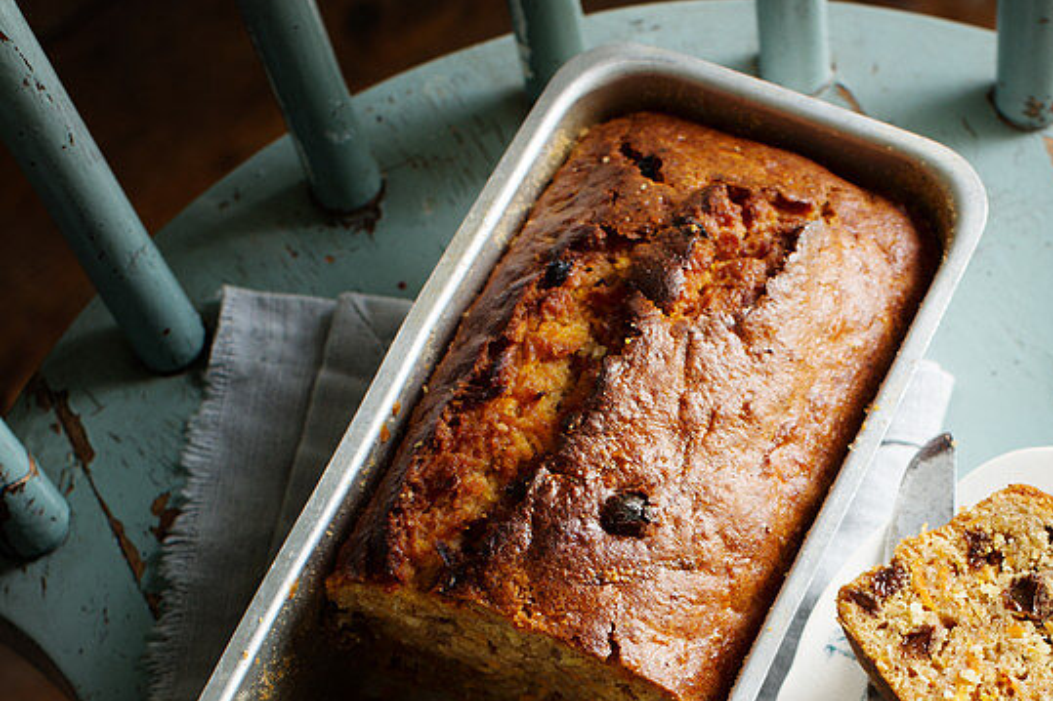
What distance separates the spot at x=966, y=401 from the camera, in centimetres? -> Depth: 68.0 centimetres.
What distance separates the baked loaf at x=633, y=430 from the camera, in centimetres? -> Depth: 62.3 centimetres.
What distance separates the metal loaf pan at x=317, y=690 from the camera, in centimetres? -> Depth: 64.2 centimetres.
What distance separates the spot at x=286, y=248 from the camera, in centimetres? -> Depth: 71.6 centimetres.
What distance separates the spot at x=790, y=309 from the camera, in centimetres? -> Depth: 63.9 centimetres.
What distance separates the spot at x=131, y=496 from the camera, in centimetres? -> Depth: 68.9 centimetres.
